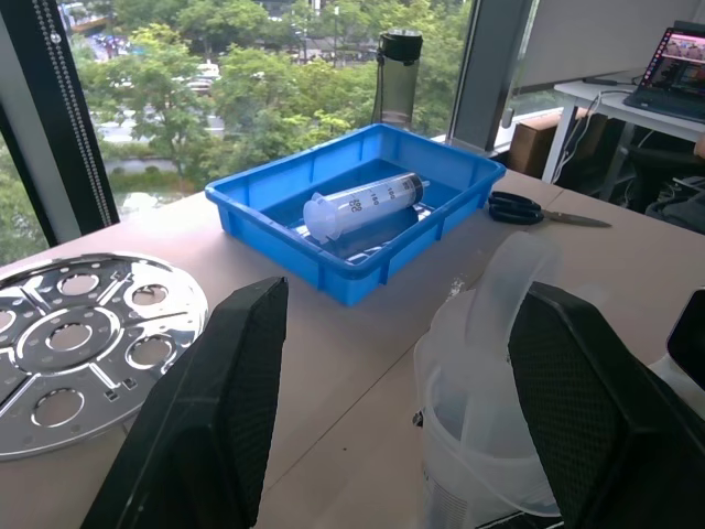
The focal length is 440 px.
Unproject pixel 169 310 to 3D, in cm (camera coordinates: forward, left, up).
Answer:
(36.1, 15.4, -3.1)

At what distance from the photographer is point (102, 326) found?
340 millimetres

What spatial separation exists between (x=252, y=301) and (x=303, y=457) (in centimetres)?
26.0

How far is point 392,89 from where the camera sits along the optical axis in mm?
714

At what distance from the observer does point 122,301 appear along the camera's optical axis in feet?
1.198

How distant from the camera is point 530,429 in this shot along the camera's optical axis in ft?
0.293

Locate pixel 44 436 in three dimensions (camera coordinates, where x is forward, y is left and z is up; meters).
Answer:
(0.267, 0.191, -0.101)

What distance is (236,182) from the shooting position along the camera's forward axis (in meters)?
0.525

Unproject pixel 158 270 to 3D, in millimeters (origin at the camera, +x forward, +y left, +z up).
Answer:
(399, 180, 2)

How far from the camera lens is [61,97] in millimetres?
580

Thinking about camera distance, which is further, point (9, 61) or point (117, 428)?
point (9, 61)

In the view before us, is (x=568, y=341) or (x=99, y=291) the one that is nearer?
(x=568, y=341)

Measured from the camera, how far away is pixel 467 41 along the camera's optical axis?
1.224 metres

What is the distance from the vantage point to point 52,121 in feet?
1.986

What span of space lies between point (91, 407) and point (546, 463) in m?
0.297

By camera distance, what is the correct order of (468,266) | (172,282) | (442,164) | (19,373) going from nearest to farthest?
1. (19,373)
2. (172,282)
3. (468,266)
4. (442,164)

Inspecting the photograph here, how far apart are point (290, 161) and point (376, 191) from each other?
12.4cm

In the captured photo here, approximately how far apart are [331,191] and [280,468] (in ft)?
1.354

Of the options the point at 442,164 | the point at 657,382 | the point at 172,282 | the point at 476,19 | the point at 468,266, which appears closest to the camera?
the point at 657,382

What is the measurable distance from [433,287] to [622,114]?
106.4 cm

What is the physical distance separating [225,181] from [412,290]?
0.254 meters

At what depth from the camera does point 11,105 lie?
23.57 inches
